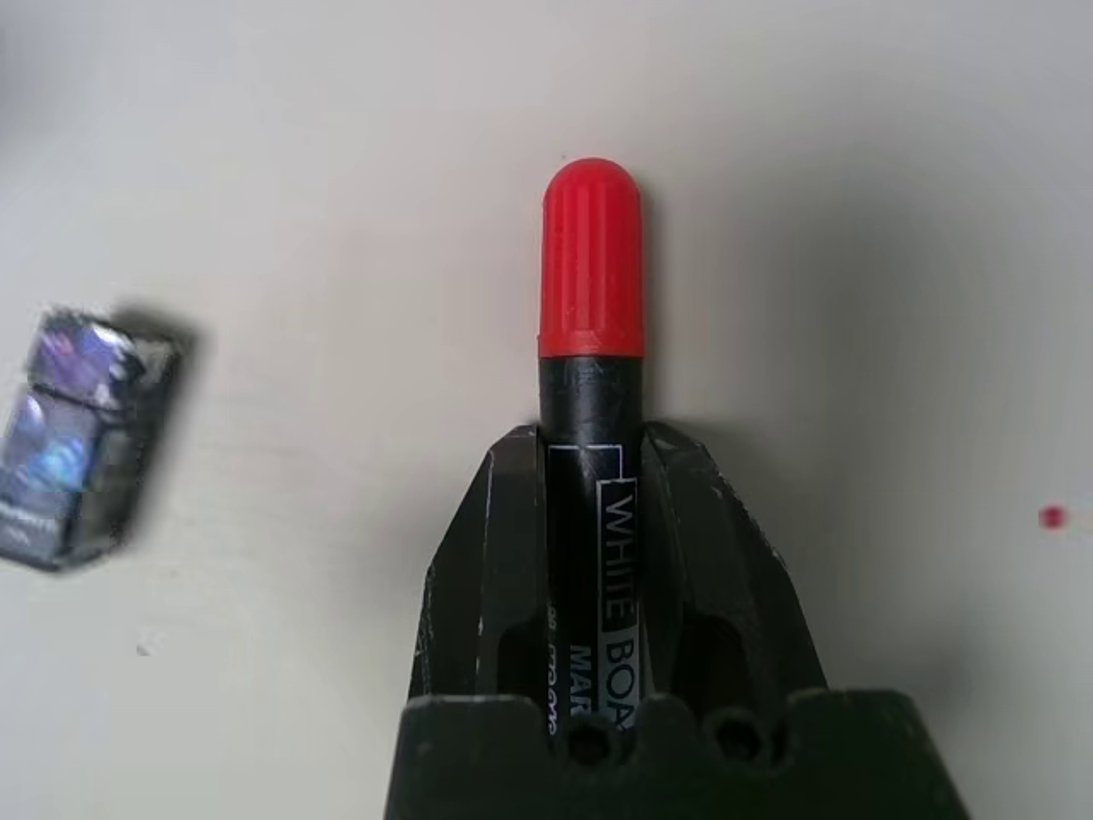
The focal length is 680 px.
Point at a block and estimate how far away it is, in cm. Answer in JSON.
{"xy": [79, 441], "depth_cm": 11.2}
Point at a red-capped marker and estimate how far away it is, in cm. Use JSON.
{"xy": [591, 257], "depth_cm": 11.3}
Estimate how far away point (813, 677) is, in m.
0.071
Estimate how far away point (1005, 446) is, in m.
0.124
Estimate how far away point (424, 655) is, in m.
0.077
